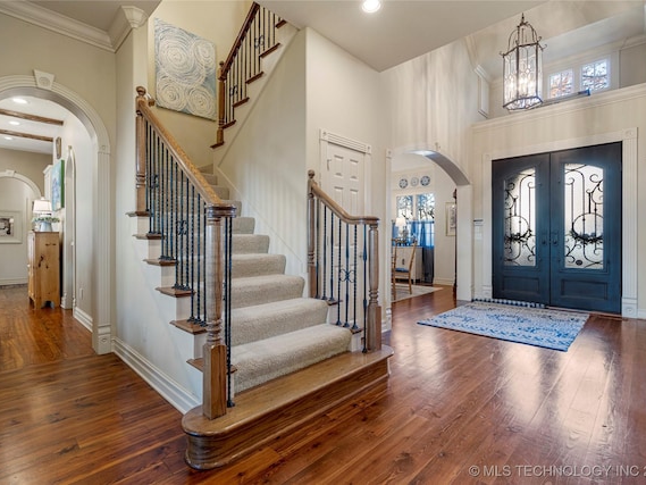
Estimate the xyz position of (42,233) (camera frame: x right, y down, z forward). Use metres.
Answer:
(-4.41, -0.15, 5.28)

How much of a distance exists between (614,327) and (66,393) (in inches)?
233

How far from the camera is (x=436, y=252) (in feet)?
29.2

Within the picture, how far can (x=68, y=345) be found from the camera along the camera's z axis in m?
3.49

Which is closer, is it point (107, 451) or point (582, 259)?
point (107, 451)

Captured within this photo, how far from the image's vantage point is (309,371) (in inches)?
95.5

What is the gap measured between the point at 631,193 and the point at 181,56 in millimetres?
6524

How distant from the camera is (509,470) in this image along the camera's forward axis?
1.71 meters

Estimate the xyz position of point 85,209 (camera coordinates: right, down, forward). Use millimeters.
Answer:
(-3043, -424, 4320)

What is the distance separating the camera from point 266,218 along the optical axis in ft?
12.0

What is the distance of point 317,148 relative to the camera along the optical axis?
3281 mm

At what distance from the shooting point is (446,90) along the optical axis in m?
5.54

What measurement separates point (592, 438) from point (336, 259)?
228 cm

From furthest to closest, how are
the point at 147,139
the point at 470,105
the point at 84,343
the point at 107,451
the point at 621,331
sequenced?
the point at 470,105 → the point at 621,331 → the point at 84,343 → the point at 147,139 → the point at 107,451

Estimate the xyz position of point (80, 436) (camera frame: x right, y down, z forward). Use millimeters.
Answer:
(-1385, 1105, 1920)

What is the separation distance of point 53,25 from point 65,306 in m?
4.04

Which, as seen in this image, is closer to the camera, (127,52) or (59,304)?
(127,52)

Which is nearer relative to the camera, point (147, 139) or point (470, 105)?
point (147, 139)

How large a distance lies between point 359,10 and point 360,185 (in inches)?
64.6

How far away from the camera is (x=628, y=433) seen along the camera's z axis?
6.73 feet

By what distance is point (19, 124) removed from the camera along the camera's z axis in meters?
5.97

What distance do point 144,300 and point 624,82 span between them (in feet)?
25.7

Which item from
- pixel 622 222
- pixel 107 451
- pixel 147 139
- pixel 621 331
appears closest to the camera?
pixel 107 451
